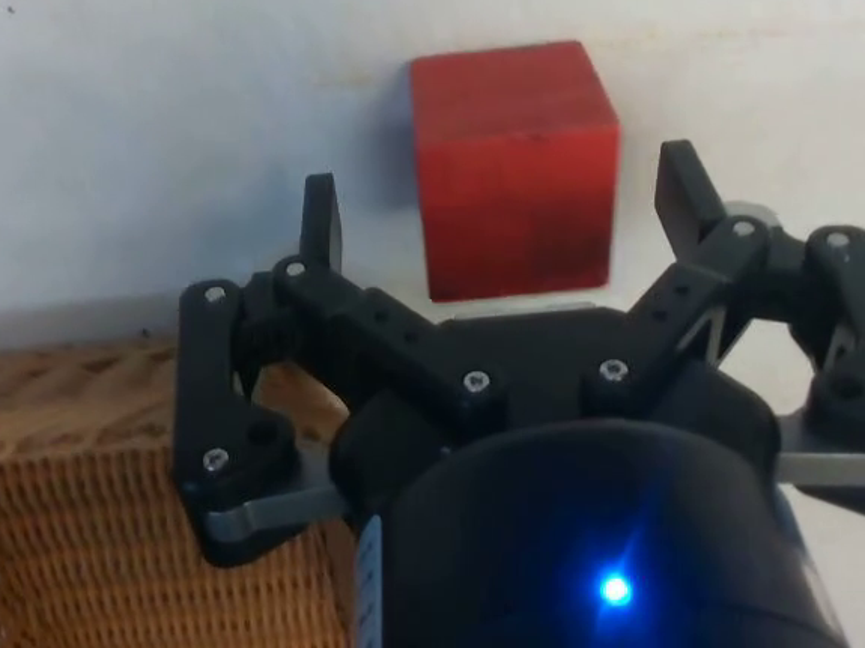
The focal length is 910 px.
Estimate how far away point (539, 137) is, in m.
0.21
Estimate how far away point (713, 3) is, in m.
0.25
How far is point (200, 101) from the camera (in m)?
0.26
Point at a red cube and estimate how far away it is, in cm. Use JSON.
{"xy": [515, 125], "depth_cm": 21.2}
